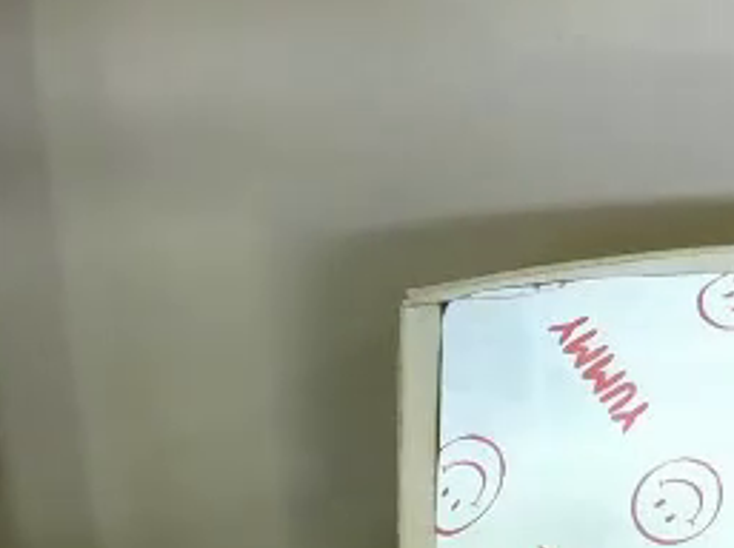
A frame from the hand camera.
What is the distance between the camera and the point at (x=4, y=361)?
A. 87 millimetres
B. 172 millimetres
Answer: B. 172 millimetres
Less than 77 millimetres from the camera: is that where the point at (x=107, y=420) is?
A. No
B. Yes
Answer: A. No
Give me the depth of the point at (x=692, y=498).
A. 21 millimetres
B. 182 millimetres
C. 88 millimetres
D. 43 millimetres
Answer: B. 182 millimetres
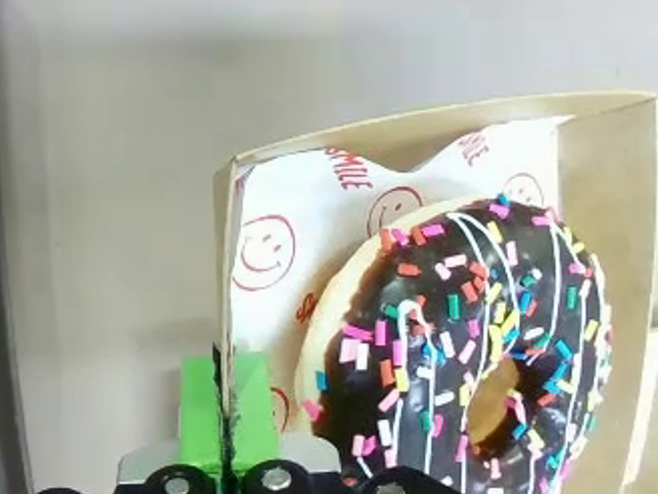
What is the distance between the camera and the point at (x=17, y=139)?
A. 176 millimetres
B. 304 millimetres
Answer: B. 304 millimetres
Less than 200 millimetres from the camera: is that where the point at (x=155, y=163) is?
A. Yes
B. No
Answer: B. No
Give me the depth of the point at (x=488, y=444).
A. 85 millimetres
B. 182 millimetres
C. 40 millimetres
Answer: B. 182 millimetres
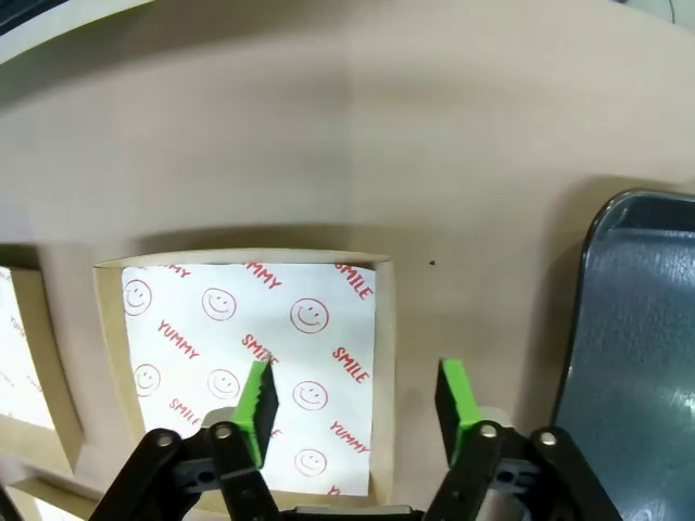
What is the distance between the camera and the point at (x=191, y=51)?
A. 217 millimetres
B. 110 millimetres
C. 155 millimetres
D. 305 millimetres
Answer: C. 155 millimetres
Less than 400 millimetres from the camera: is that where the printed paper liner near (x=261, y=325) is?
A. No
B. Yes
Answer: B. Yes
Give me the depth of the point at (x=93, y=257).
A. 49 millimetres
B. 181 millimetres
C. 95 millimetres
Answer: B. 181 millimetres
